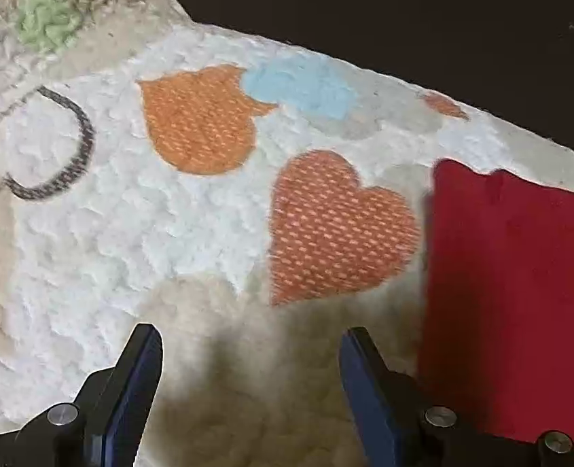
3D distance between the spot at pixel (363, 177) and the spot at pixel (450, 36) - 17.9 centimeters
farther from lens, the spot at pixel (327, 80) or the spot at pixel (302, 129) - the spot at pixel (327, 80)
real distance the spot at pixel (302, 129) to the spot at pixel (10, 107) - 20.6 centimeters
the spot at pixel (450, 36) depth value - 30.9 centimeters
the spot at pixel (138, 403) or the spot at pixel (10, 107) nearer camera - the spot at pixel (138, 403)
